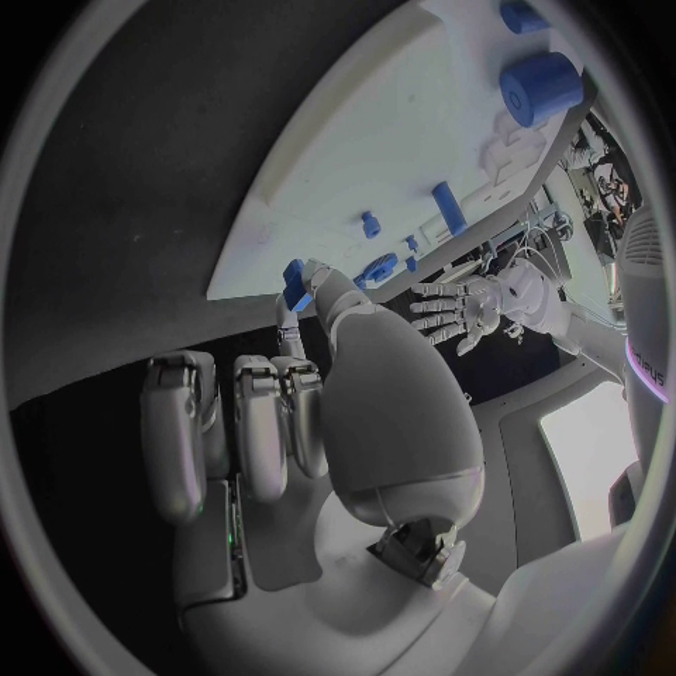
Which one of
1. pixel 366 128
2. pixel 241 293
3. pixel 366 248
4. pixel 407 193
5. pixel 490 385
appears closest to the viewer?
pixel 366 128

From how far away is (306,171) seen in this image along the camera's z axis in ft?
0.252

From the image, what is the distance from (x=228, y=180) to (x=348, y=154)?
0.213ft

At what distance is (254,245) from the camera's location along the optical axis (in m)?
0.129

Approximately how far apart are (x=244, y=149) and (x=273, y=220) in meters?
0.047

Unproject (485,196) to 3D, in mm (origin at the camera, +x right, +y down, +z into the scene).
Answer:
(208, -154, 181)

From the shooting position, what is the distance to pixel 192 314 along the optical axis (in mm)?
171

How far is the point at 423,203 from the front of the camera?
14.6 cm

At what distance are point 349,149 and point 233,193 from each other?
6.8 cm

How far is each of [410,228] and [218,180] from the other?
0.735ft

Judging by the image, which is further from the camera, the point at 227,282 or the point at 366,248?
the point at 366,248

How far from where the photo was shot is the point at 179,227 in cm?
8.5

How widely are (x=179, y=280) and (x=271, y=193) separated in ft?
0.338

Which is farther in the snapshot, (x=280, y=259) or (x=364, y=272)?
(x=364, y=272)

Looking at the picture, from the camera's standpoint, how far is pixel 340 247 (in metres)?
0.192

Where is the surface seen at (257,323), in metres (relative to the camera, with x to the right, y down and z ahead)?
(-0.125, -0.018, 0.296)

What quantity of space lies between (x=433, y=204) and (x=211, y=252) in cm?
19.9

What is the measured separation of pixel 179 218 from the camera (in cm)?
8.0

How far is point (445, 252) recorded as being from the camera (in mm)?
455

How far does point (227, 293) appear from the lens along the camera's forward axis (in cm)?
16.7

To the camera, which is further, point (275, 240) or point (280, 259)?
point (280, 259)

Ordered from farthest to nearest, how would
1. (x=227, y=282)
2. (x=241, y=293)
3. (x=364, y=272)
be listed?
(x=364, y=272) > (x=241, y=293) > (x=227, y=282)

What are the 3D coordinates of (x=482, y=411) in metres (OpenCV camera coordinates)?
(2.171, 0.874, 2.169)
